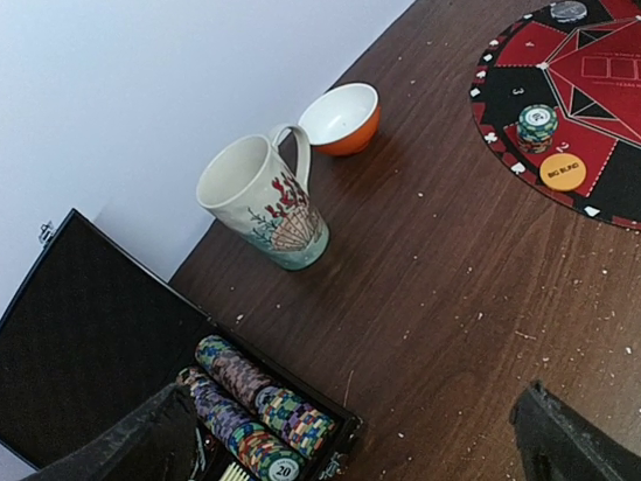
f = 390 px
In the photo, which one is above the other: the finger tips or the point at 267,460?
In the photo, the finger tips are above the point at 267,460.
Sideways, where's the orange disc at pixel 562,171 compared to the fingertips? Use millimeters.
Approximately 209 millimeters right.
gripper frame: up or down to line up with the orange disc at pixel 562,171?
Move down.
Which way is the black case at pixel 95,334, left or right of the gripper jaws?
Pretty sure it's left.
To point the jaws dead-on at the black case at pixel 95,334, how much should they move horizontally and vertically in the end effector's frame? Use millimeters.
Go 285 millimeters left and 184 millimeters down.
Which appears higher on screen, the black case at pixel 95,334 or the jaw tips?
The black case at pixel 95,334 is higher in the image.
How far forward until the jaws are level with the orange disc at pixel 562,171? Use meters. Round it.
Roughly 0.28 meters.
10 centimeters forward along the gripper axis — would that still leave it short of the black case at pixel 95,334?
yes
